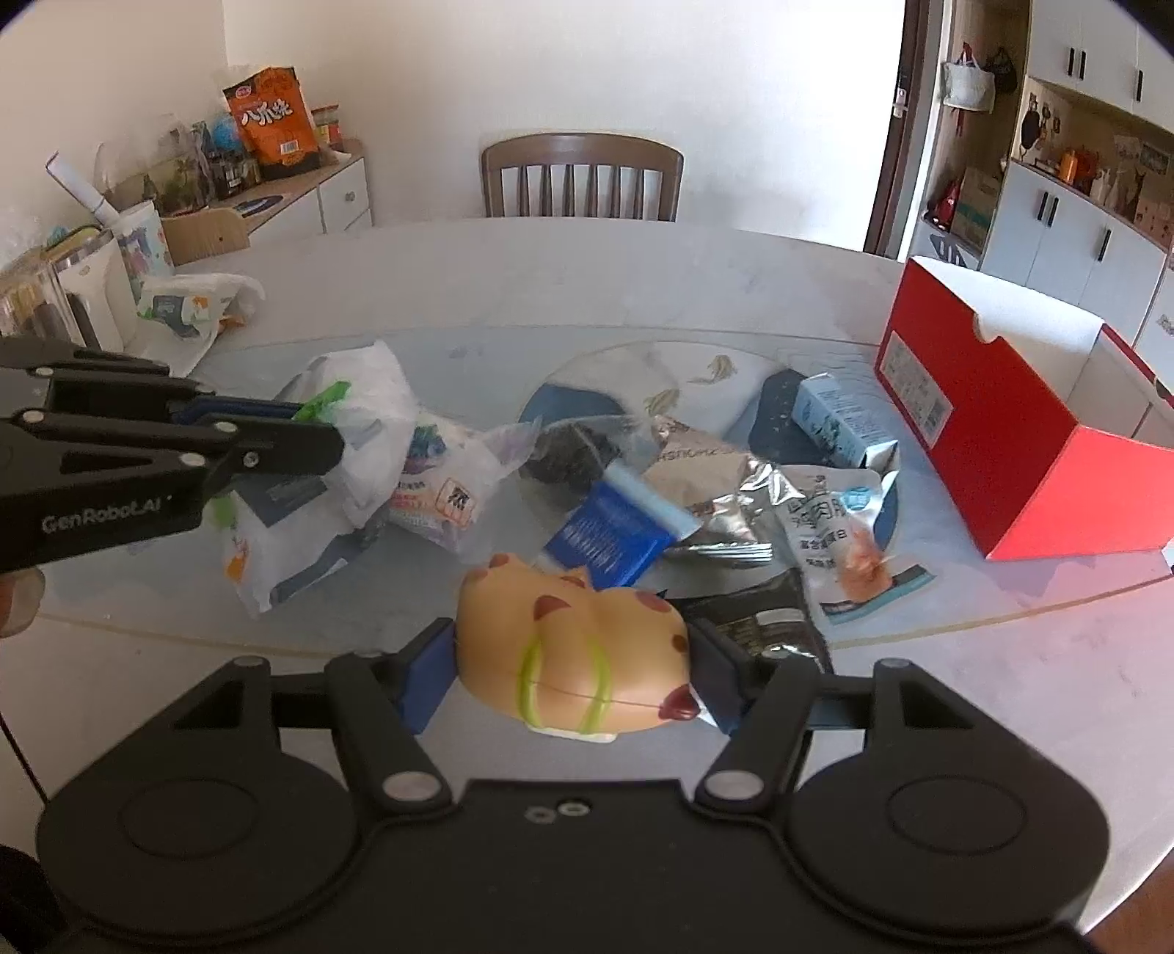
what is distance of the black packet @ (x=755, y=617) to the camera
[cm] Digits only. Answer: 19.5
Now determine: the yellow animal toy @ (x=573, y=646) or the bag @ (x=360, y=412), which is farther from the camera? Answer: bag
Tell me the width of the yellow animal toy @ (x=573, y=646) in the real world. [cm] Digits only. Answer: 3.8
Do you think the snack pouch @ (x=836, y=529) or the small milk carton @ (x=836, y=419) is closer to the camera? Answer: snack pouch
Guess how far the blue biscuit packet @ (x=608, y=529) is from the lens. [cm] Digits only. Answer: 19.8
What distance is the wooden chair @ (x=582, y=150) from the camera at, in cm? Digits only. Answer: 98.8
